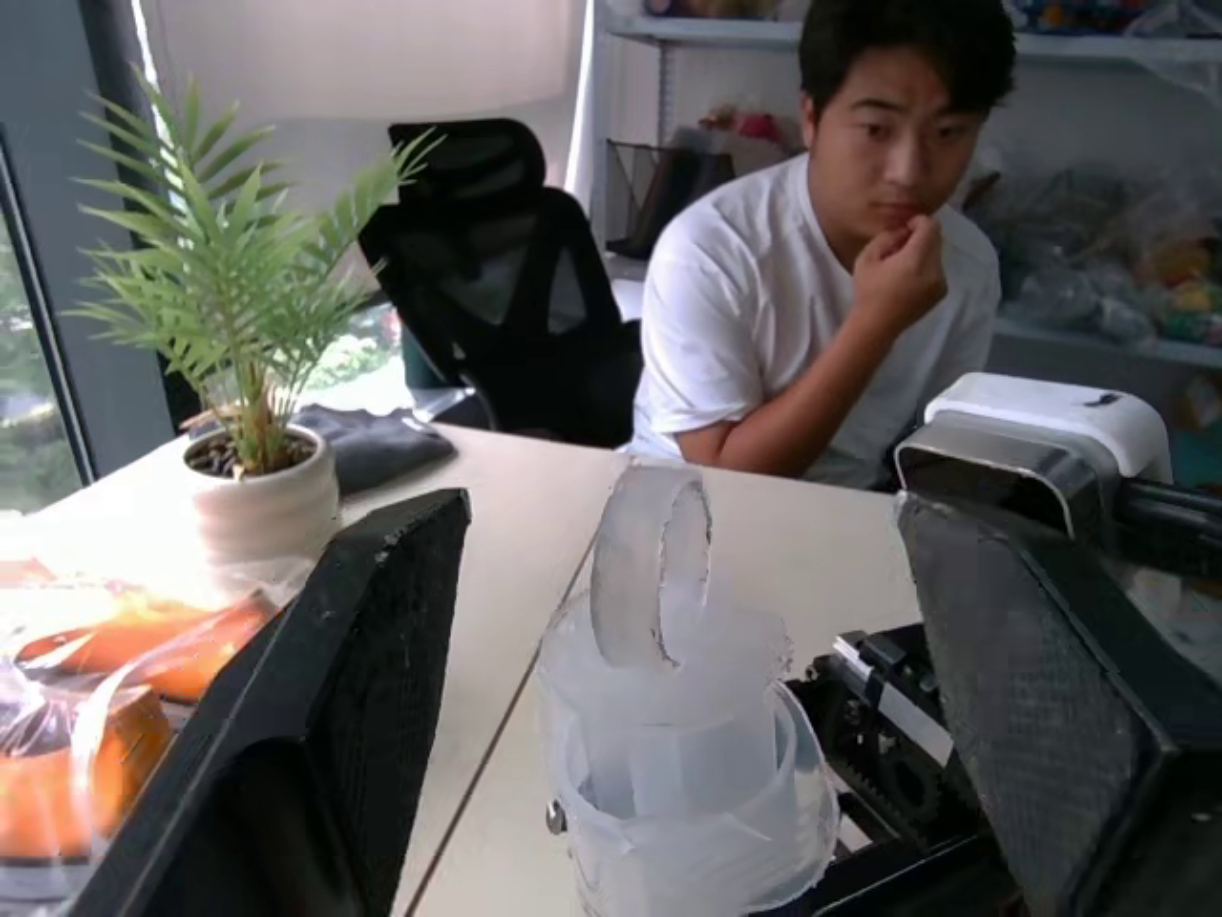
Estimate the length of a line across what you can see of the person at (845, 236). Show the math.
Actual span ≈ 40.0 cm
Opposite edges: (672, 221), (993, 250)
Span in pixels = sqrt((993 - 672)^2 + (250 - 221)^2) = 322 px
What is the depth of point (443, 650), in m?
0.09
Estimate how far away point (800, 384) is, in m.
0.82
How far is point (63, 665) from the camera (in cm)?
29.0
